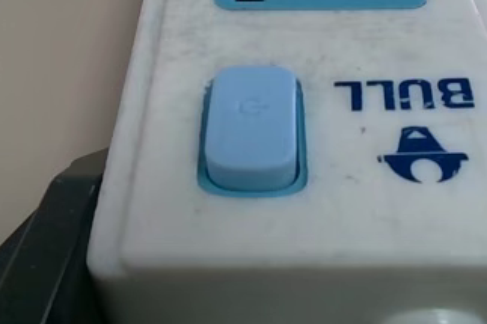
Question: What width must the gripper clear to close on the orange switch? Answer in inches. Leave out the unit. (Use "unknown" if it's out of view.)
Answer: unknown

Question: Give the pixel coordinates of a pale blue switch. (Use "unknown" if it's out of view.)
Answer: <251, 134>

